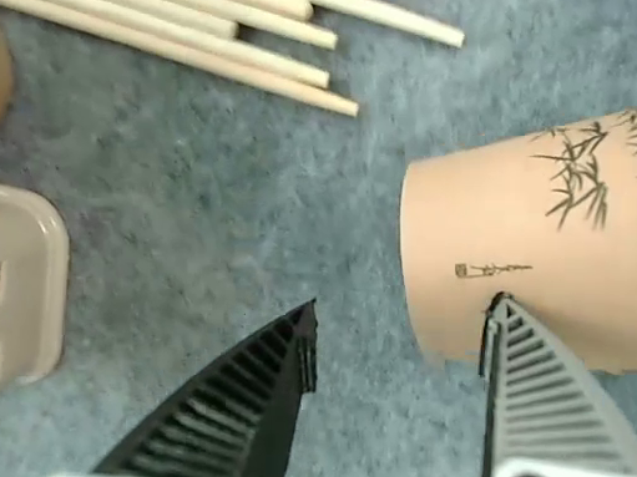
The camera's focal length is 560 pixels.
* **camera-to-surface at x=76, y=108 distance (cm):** 17.8
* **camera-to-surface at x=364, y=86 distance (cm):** 15.9
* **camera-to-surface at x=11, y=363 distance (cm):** 19.2
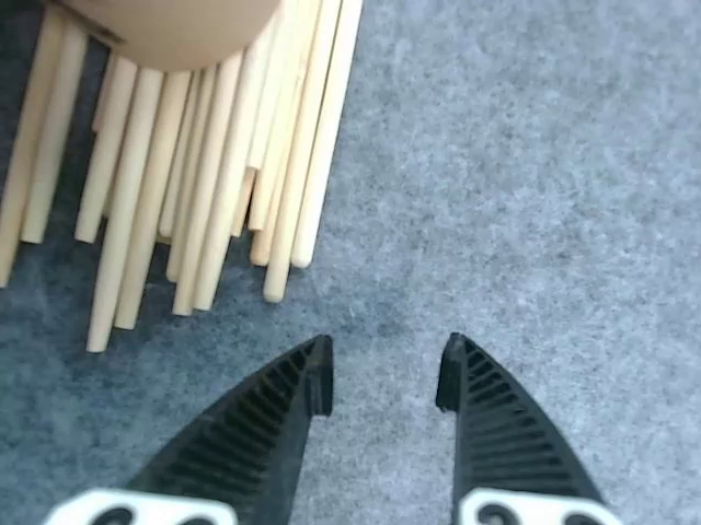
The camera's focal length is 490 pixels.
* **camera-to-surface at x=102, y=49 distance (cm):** 13.0
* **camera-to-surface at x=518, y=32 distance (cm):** 14.4
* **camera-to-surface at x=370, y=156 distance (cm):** 13.7
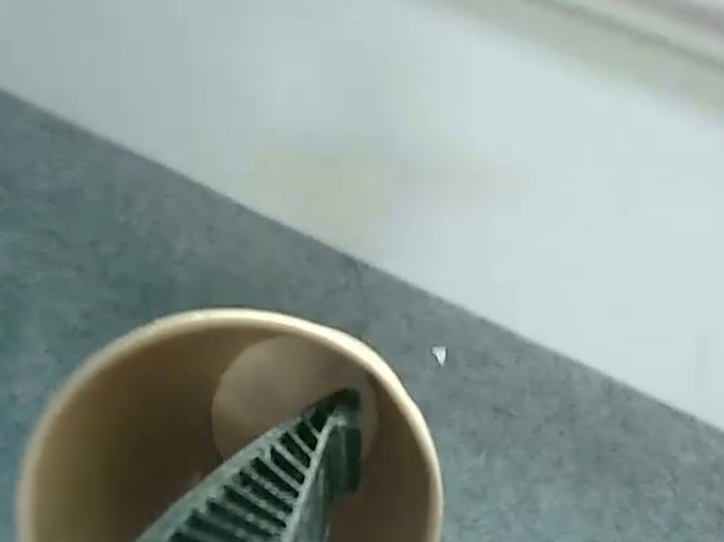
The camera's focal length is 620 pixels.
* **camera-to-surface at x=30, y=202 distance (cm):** 49.4
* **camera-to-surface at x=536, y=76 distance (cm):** 31.5
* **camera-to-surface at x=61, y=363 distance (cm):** 40.4
